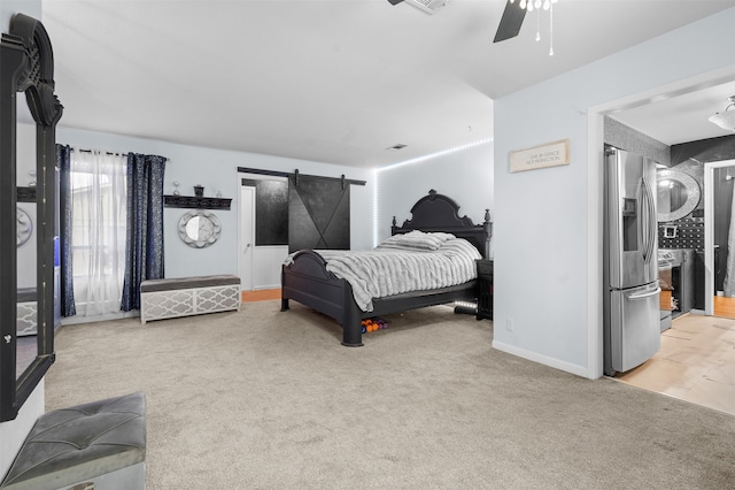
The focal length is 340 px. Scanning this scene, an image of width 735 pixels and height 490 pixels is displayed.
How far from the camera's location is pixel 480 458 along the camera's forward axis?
165 cm

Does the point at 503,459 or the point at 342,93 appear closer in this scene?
the point at 503,459

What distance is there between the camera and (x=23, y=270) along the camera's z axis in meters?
1.10

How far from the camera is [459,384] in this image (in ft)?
8.13

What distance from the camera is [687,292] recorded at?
4.49 m

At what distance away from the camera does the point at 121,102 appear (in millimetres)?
3422

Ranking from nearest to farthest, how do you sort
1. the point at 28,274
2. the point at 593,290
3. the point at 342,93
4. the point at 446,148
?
the point at 28,274 < the point at 593,290 < the point at 342,93 < the point at 446,148

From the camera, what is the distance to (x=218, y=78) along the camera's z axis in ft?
9.53

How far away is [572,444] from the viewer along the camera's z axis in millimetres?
1761

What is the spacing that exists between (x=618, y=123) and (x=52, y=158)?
454 centimetres

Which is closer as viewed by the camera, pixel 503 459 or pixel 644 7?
pixel 503 459

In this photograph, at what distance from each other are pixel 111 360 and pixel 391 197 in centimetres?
503

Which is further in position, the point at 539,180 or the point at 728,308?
the point at 728,308

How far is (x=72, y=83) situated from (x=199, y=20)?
5.78ft

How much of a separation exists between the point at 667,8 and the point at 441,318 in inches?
139

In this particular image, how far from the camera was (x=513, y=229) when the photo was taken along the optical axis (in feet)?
10.3

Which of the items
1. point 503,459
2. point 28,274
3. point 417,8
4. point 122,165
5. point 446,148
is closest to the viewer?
point 28,274

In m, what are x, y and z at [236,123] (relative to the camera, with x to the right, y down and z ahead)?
(-1.59, -1.46, 4.09)

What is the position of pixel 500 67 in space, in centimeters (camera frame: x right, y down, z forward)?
(105, -141, 269)

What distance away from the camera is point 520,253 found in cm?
307

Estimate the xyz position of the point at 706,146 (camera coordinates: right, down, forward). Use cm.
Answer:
(452, -131, 451)

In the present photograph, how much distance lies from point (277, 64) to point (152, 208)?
10.5ft

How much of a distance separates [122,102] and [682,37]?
15.3 ft
